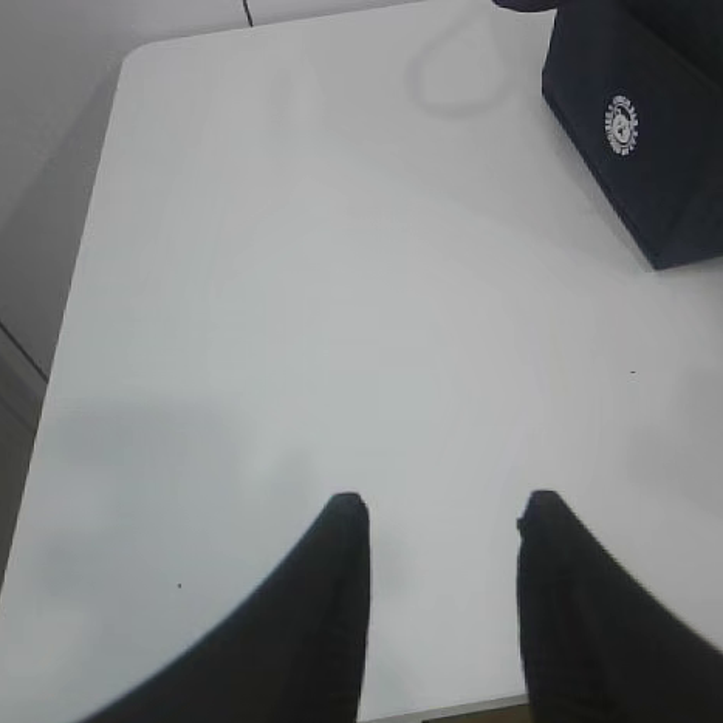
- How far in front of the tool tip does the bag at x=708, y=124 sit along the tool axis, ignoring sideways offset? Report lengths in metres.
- roughly 0.267 m
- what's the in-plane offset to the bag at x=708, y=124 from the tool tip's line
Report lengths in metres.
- right by 0.124 m, then up by 0.045 m
